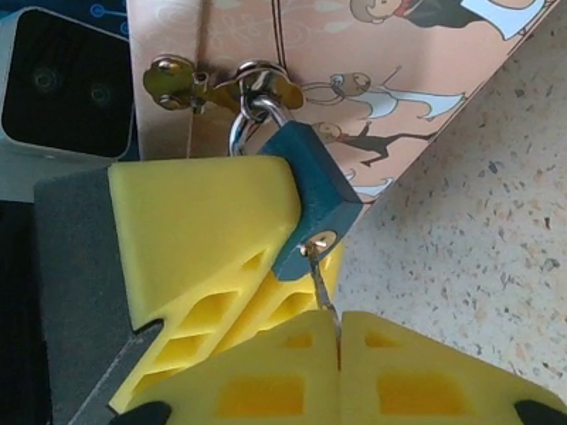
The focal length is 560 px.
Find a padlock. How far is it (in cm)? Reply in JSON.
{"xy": [332, 204], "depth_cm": 10.8}
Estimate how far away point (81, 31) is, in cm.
17.5
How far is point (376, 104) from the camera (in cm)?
14.2
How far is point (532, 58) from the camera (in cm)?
17.4
